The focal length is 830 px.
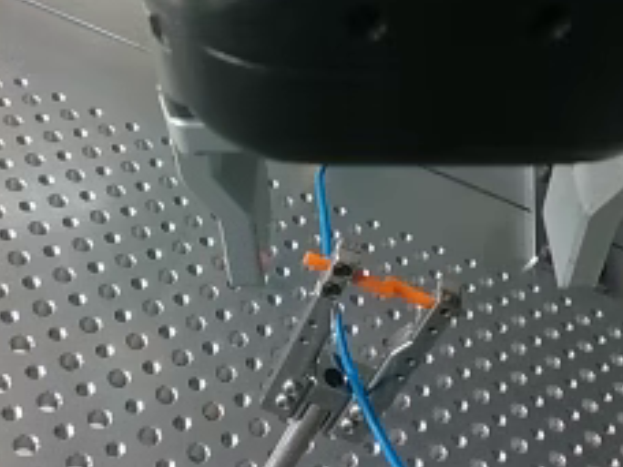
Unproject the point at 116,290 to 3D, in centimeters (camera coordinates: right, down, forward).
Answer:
(-8.6, 2.5, 37.1)

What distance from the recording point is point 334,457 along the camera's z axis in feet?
1.141

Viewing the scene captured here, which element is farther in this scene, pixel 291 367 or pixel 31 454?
pixel 31 454

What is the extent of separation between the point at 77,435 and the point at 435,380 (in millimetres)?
166

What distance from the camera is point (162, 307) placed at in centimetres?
37.1

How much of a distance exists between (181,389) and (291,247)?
0.358 feet

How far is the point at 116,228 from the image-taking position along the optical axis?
39.3cm

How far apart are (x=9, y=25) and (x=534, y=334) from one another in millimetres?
333

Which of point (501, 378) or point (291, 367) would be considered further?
point (501, 378)

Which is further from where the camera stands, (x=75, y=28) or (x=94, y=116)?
(x=75, y=28)

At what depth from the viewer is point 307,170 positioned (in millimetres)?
470

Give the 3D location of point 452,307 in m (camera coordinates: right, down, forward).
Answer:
(0.033, 0.017, 0.193)

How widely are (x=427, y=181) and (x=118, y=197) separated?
189 mm

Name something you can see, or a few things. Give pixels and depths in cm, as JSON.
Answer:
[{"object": "fork clip", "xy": [405, 290], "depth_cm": 19.5}]

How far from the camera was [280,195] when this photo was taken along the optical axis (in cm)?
44.8

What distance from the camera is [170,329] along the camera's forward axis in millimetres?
366

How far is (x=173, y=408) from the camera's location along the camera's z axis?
33.9 cm

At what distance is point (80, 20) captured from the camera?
0.494 m
